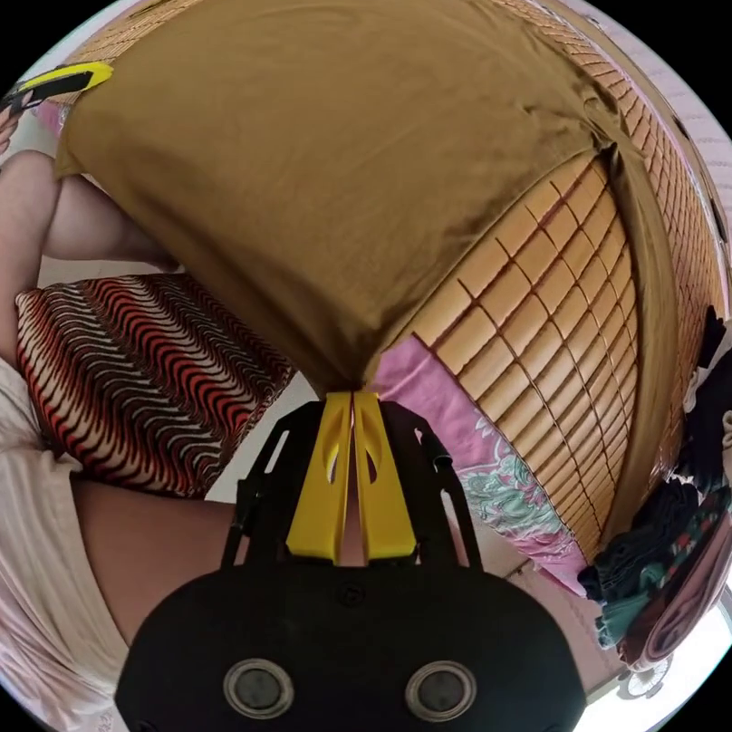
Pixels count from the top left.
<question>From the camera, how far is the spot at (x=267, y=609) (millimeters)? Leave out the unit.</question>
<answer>33</answer>
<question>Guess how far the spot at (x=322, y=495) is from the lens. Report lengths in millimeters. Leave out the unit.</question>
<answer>67</answer>
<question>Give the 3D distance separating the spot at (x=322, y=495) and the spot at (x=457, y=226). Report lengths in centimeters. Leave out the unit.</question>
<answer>15.3</answer>
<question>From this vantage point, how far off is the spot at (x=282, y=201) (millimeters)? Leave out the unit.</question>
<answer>122</answer>
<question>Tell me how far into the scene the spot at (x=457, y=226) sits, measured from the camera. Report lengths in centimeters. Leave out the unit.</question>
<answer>13.3</answer>
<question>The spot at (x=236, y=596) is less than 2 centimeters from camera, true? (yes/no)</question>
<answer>No.</answer>
